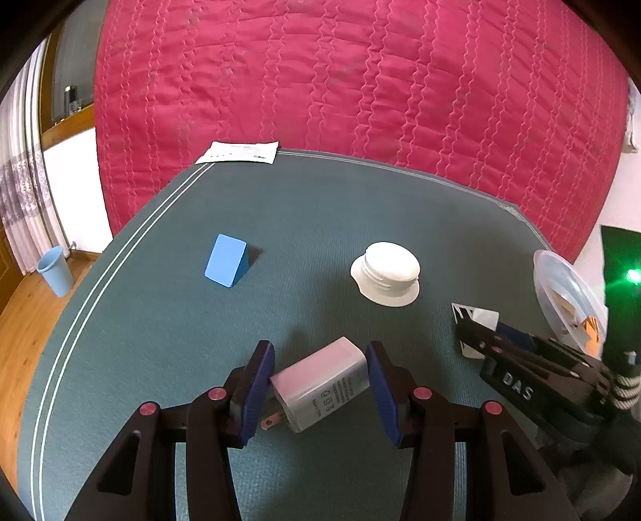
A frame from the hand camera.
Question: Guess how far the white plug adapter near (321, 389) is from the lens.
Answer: It's about 9.7 cm away.

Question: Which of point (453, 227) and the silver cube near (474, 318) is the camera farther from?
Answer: Point (453, 227), it's more distant.

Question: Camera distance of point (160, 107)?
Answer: Somewhere near 37.0 cm.

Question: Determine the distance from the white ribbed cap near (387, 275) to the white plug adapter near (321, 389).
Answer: Around 11.7 cm.

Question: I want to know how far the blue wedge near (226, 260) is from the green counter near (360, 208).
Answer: My estimate is 18.9 cm.

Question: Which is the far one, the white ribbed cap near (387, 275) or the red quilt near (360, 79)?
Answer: The red quilt, by depth.

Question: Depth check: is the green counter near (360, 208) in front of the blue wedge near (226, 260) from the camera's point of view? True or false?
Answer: false

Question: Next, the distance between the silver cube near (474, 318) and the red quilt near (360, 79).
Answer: About 47.0 cm.

